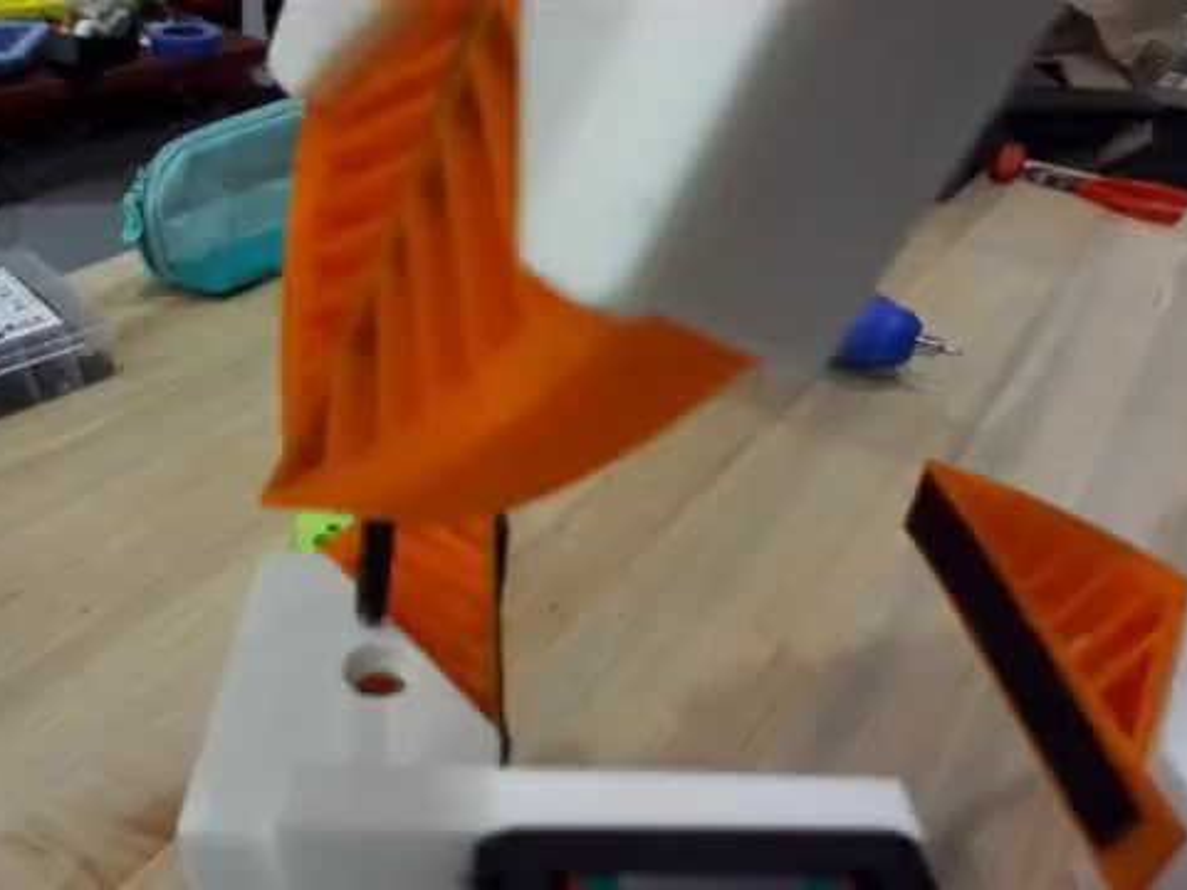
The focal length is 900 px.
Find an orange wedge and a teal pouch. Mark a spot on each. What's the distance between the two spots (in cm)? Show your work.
Orange wedge: at (1057, 629), depth: about 12.8 cm
Teal pouch: at (216, 199), depth: about 59.4 cm
Gap in the image plane: about 32.6 cm
Depth gap = 59.4 - 12.8 = 46.6 cm
Total distance = sqrt(gap in the image plane^2 + depth gap^2) = sqrt(32.6^2 + 46.6^2) = 56.9 cm
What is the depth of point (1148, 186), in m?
0.769
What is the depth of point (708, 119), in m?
0.073
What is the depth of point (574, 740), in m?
0.338
